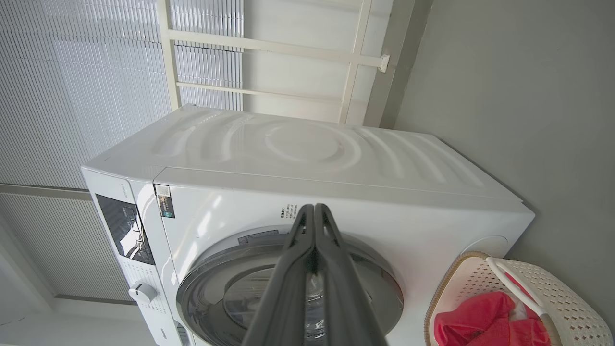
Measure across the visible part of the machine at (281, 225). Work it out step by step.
Actual size ≈ 77.2 cm
Endpoints: (104, 225), (527, 225)
Size in the image = 527 - 104 = 423 px
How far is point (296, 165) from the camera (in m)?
0.468
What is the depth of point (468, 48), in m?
0.662
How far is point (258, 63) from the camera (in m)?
1.130
